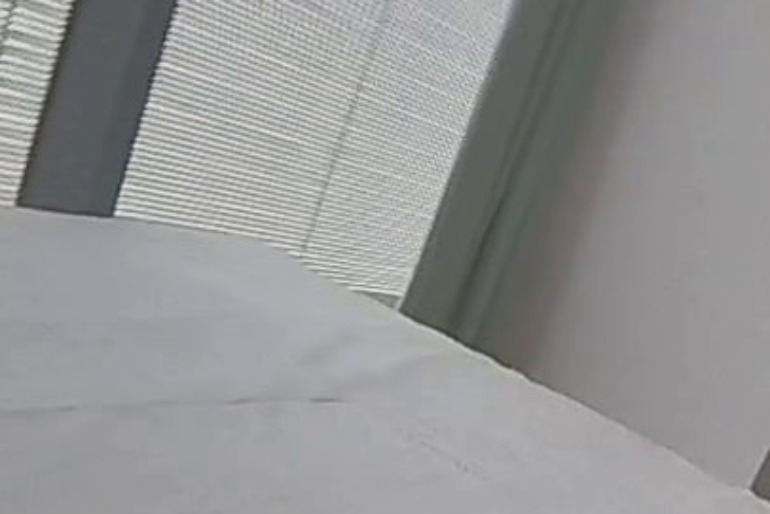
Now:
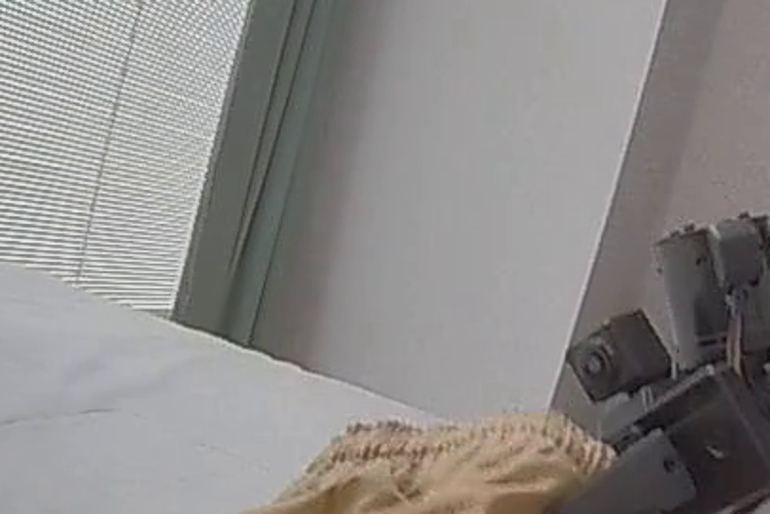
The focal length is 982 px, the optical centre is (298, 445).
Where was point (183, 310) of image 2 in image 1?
[412, 299]
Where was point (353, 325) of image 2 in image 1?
[585, 333]
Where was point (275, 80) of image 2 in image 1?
[529, 79]
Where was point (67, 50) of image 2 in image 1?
[325, 30]
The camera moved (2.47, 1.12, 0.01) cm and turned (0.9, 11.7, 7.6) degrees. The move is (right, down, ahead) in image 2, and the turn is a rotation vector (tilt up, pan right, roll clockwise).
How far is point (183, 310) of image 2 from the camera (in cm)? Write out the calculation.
Match in image 1: (412, 299)
Lens distortion: small
With the camera's turn undone = (412, 299) rotated by (-0.9, -11.7, -7.6) degrees = (192, 314)
Disparity in x = 192 - 183 = 9 px, too small to triangulate
Estimated depth ≈ 220.0 cm
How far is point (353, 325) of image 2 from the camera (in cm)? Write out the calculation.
Match in image 1: (585, 333)
Lens distortion: small
With the camera's turn undone = (585, 333) rotated by (-0.9, -11.7, -7.6) degrees = (362, 330)
Disparity in x = 362 - 353 = 9 px, too small to triangulate
Estimated depth ≈ 231.1 cm
